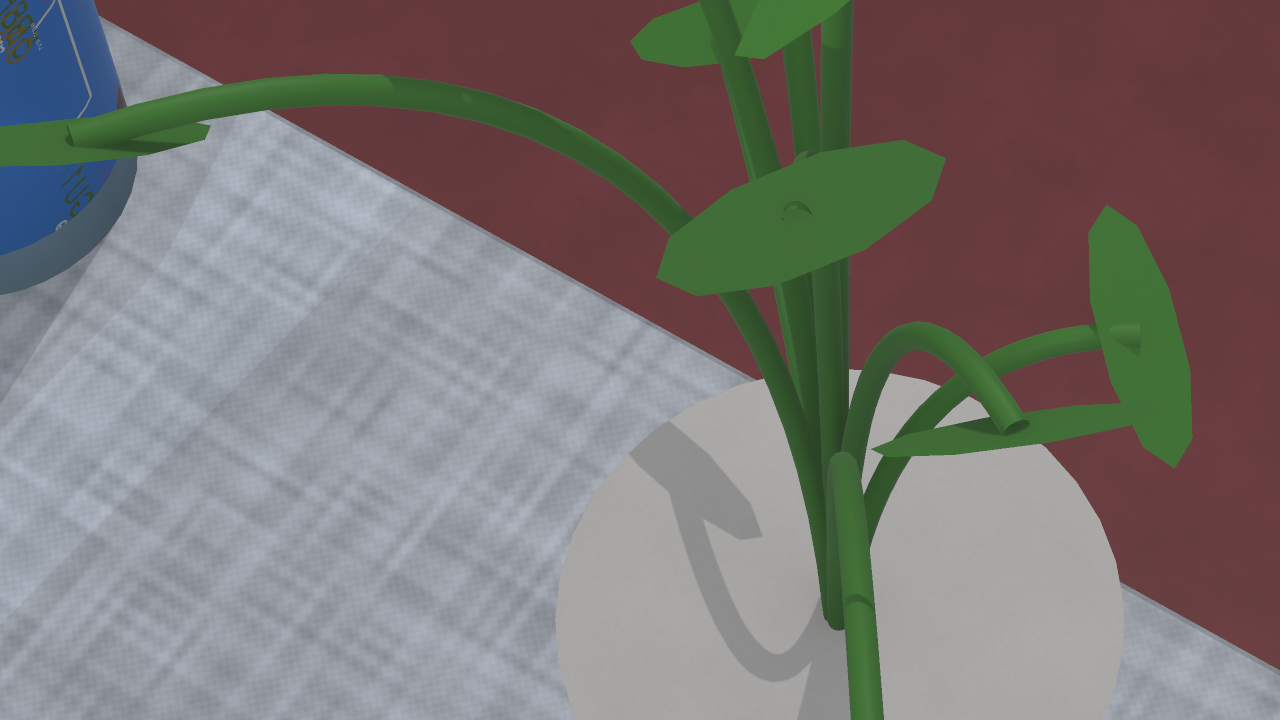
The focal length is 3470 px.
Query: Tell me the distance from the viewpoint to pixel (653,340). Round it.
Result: about 29 inches
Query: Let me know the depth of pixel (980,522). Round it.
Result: about 24 inches
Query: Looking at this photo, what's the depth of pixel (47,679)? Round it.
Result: about 28 inches
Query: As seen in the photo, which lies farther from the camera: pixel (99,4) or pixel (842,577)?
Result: pixel (99,4)
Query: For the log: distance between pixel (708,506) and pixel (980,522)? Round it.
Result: about 2 inches
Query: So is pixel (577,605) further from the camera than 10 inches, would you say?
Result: yes
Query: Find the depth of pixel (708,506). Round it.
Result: about 24 inches
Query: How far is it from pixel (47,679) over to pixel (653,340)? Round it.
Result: about 6 inches
